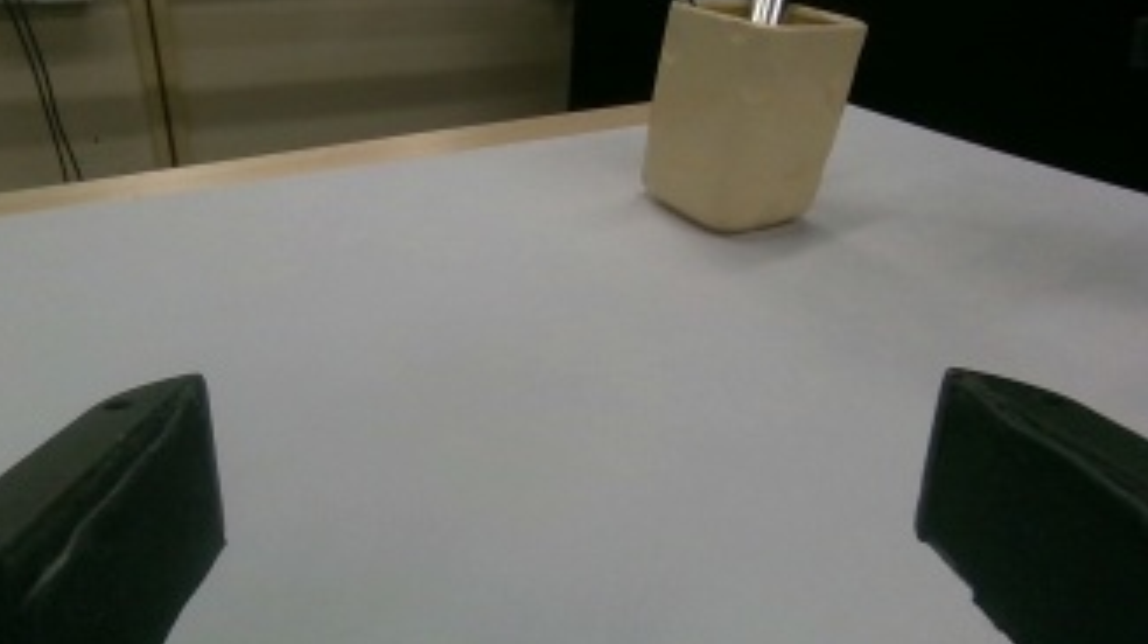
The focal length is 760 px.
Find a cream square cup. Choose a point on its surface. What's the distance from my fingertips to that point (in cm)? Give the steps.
Where the fingertips would meet: pixel (559, 404), depth ≈ 11.4 cm
Cream square cup: pixel (750, 106), depth ≈ 37.5 cm
Ahead = object depth - fingertip depth = 37.5 - 11.4 = 26.1 cm
Right of the fingertips ≈ 11.7 cm
Down from the fingertips ≈ -13.0 cm
Distance = √(ahead² + right² + down²) = √(26.1² + 11.7² + (-13.0)²) = 31.4 cm
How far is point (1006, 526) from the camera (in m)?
0.080
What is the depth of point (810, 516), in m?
0.241
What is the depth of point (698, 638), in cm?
19.9
